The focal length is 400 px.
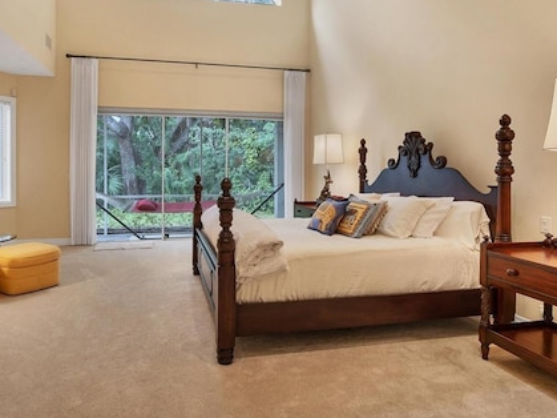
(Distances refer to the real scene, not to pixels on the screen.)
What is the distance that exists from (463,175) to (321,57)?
142 inches

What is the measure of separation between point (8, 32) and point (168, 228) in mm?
3537

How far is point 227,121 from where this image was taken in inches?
258

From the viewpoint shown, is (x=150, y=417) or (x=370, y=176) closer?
(x=150, y=417)

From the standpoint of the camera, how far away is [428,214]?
10.7 ft

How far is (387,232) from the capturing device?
127 inches

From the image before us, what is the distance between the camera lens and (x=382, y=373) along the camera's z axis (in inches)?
93.5

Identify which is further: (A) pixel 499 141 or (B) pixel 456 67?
(B) pixel 456 67

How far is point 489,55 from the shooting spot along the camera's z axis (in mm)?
3182

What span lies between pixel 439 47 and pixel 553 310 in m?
2.34

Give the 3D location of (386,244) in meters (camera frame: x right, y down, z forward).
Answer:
(0.74, 0.24, 2.87)

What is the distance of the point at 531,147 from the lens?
9.57ft

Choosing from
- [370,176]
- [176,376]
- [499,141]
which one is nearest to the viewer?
[176,376]

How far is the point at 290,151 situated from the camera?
21.9 feet

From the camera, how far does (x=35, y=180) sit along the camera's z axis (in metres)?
5.77

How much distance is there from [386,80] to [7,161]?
17.7 ft

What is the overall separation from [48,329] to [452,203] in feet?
10.6

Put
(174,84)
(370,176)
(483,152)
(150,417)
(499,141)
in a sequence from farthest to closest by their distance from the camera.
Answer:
(174,84) → (370,176) → (483,152) → (499,141) → (150,417)

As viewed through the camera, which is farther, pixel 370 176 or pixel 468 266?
pixel 370 176

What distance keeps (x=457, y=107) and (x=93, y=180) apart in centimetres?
494

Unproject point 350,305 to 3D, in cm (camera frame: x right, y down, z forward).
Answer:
(45, 62, 268)

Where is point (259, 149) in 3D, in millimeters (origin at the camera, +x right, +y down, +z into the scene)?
(-335, -1034, 6839)

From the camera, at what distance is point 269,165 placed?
22.7 feet
